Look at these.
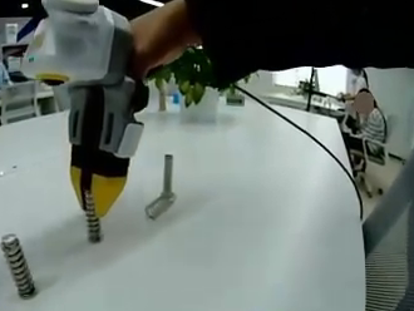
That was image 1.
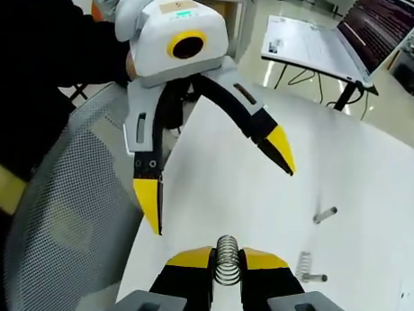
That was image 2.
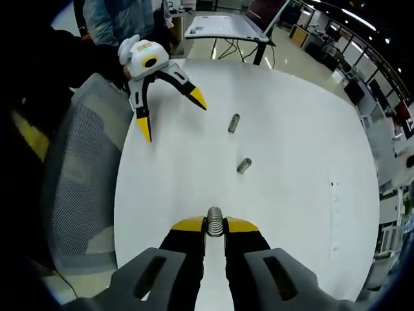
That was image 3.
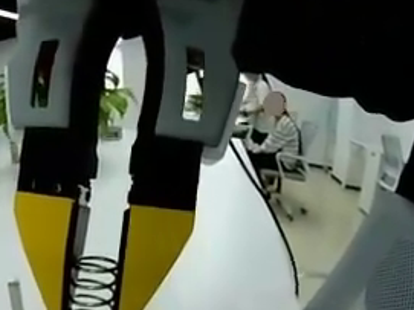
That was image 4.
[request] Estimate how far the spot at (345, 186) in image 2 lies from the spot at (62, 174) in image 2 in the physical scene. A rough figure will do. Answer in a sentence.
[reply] From the spot at (62, 174) in image 2 to the spot at (345, 186) in image 2 it is 0.50 meters.
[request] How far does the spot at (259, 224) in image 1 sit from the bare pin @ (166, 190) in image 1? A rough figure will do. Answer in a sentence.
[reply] distance from the bare pin @ (166, 190) in image 1 to the spot at (259, 224) in image 1 is roughly 0.13 meters
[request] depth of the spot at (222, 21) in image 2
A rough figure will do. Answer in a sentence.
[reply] The spot at (222, 21) in image 2 has a depth from the camera of 0.11 meters.
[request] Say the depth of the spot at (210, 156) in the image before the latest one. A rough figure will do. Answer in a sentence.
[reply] The camera's distance to the spot at (210, 156) in the image before the latest one comes out to 0.29 meters.
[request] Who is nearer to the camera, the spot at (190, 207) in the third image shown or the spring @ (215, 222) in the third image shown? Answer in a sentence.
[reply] Of the spot at (190, 207) in the third image shown and the spring @ (215, 222) in the third image shown, the one in front from the camera's view is the spring @ (215, 222) in the third image shown.
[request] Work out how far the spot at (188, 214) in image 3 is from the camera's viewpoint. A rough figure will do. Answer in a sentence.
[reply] Seen from the camera, the spot at (188, 214) in image 3 lies at a depth of 0.25 meters.
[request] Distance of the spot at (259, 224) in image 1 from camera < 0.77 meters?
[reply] yes
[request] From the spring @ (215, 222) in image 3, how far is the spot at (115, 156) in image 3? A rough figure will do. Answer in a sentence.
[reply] The segment joining the spring @ (215, 222) in image 3 and the spot at (115, 156) in image 3 has a length of 0.32 meters.
